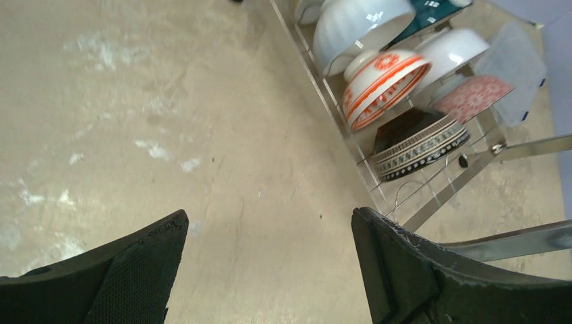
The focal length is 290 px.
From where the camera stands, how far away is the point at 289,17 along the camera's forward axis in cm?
39.8

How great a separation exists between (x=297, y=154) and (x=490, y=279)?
0.323 m

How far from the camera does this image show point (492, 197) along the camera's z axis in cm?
53.1

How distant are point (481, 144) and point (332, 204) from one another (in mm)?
343

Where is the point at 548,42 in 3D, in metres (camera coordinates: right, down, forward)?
(0.654, -0.308, 0.726)

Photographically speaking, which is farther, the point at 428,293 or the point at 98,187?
the point at 98,187

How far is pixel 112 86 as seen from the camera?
302mm

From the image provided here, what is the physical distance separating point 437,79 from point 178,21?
1.067 ft

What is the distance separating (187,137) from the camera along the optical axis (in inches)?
12.82

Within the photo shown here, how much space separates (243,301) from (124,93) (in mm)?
260

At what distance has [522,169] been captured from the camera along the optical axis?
1.924ft

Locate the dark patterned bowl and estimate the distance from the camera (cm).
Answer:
(418, 145), 29.8 cm

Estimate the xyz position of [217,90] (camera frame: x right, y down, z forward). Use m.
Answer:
(-0.088, -0.089, 0.349)

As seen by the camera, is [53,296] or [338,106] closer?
[53,296]

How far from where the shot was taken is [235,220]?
13.10 inches

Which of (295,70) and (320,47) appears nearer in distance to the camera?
(320,47)

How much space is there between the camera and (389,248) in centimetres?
10.6

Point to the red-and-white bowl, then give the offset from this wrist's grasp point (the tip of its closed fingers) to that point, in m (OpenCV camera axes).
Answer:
[382, 84], offset (0.101, -0.107, 0.147)

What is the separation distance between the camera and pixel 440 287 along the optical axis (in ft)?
0.233
